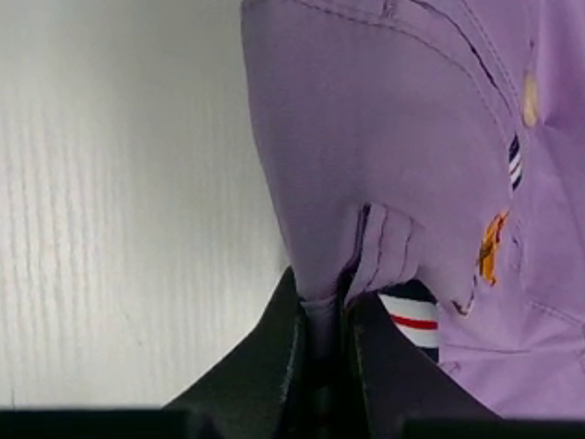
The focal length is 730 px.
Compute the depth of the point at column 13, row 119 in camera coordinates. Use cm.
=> The depth of the point at column 13, row 119 is 29.8 cm.
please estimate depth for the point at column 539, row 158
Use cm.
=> From where the picture was taken, the point at column 539, row 158 is about 28.0 cm away.
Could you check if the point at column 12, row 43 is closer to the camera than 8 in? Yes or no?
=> No
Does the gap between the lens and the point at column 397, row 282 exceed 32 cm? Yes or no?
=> No
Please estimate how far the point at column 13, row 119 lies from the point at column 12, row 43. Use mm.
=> The vector from the point at column 13, row 119 to the point at column 12, row 43 has a length of 30 mm.
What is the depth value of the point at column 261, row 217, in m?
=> In camera coordinates, the point at column 261, row 217 has a depth of 0.307 m.
